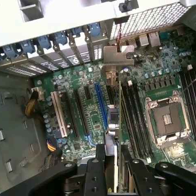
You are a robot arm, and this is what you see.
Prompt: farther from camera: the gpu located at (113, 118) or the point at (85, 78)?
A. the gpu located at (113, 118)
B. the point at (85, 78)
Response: B. the point at (85, 78)

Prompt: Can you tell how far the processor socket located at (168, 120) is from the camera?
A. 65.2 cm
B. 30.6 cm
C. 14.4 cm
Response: B. 30.6 cm

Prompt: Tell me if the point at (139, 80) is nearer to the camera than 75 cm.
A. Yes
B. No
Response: A. Yes

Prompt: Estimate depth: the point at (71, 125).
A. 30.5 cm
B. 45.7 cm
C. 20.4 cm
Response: A. 30.5 cm

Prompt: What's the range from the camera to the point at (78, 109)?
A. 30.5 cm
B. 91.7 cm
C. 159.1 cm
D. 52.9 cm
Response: A. 30.5 cm

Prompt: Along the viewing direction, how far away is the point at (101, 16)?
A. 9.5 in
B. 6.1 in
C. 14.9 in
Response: B. 6.1 in

